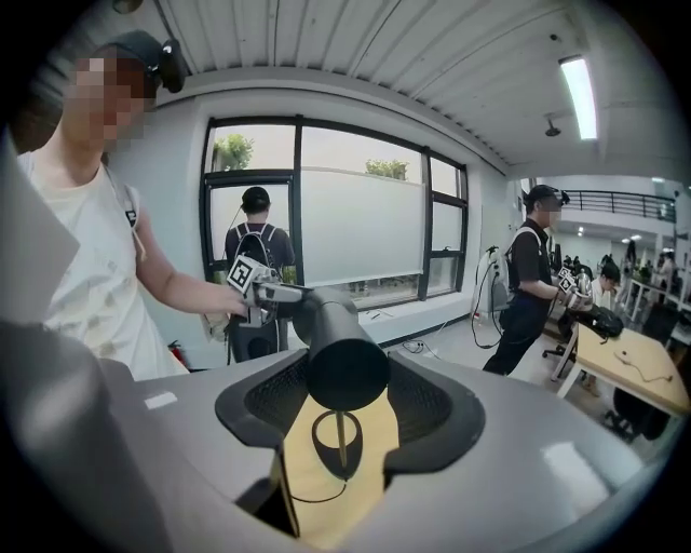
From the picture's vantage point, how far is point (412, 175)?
1.913m

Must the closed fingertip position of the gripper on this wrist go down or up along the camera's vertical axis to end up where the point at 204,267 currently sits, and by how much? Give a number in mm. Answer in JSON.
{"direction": "up", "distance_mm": 113}

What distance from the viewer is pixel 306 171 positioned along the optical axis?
1494 mm

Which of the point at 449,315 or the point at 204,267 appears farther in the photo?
the point at 449,315

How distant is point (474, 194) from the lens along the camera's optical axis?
2066mm

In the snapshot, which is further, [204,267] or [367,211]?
[367,211]

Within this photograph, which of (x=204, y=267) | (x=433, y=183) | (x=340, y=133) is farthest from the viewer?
(x=433, y=183)

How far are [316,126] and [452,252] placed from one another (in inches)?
99.97

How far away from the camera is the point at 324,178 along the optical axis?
5.172 ft

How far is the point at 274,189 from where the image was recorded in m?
1.417

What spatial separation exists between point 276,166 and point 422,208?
6.098ft

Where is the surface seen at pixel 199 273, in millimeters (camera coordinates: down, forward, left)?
(2, 1191, 1376)

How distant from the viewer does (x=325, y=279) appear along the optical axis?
1.800 meters

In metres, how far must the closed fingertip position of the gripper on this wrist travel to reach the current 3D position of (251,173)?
1.800

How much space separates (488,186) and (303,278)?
3.187 meters

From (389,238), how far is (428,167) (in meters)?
1.157

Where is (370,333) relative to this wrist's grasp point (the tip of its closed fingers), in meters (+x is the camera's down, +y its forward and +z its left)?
(0.604, 1.621, -0.250)

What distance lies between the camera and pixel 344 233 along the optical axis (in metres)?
1.770

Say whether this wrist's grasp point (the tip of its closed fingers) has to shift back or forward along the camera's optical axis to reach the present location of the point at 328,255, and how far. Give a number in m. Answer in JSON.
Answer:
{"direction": "forward", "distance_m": 1.650}

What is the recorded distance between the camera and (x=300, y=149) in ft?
4.410

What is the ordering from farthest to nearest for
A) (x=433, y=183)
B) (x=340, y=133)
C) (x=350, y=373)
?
(x=433, y=183)
(x=340, y=133)
(x=350, y=373)

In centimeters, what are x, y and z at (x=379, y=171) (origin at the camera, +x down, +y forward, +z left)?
(-123.5, 176.1, -36.9)

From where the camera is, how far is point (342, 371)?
0.267ft

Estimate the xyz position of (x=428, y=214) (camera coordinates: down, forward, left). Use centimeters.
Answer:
(-80.4, 201.7, -107.5)

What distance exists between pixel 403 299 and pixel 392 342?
62.4cm

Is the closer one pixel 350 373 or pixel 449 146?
pixel 350 373

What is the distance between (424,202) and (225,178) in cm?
236.1
